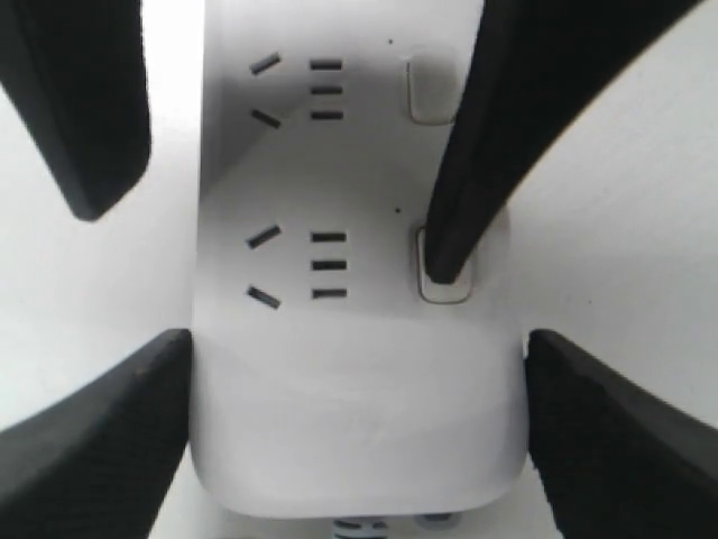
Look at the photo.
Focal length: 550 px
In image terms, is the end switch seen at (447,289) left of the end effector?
No
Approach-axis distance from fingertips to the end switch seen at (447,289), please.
Around 0.7 cm
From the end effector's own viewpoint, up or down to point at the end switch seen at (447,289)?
Up
